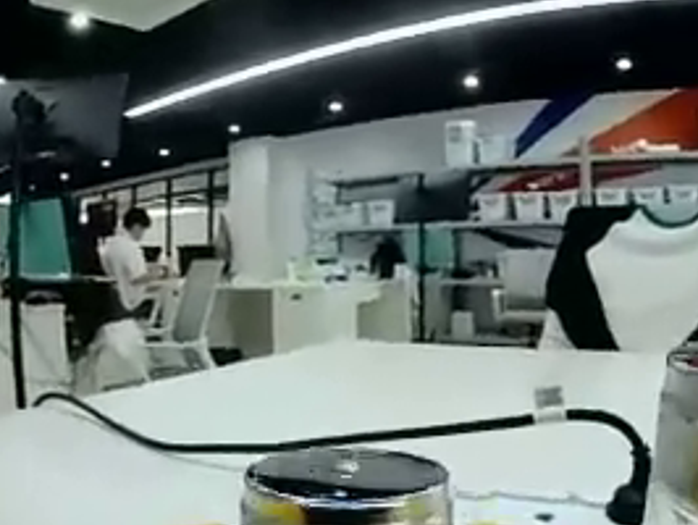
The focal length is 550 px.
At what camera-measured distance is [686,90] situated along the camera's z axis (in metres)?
4.150

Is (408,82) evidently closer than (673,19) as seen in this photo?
No

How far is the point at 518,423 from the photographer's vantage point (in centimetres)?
27.7

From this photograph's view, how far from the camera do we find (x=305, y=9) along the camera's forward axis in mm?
3807

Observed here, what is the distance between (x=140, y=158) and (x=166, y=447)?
5630mm

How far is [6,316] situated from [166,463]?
167.2cm

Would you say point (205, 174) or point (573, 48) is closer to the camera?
point (573, 48)

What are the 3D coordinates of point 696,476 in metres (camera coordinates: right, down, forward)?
(0.058, 0.035, 0.074)

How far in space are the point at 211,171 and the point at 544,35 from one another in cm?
345.8

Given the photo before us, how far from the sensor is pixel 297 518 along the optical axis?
0.094m

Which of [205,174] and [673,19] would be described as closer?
[673,19]

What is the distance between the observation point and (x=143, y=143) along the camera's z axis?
540.8 cm

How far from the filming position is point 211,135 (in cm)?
564.3

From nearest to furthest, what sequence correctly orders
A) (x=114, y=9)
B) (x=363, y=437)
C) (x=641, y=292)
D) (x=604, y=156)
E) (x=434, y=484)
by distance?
(x=434, y=484), (x=363, y=437), (x=641, y=292), (x=114, y=9), (x=604, y=156)

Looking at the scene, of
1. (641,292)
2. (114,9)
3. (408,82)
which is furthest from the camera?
(408,82)

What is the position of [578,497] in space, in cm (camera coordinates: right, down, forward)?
(13.3, 13.5, 28.0)

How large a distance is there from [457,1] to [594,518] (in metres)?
4.103

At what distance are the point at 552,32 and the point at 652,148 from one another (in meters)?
1.298

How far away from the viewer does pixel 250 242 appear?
5.380 meters

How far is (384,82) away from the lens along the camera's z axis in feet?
17.228

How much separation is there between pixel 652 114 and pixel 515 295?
219.6 cm

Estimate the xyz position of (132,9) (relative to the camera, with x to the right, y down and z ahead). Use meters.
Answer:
(-1.328, -1.574, 2.981)

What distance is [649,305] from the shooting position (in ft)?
2.767
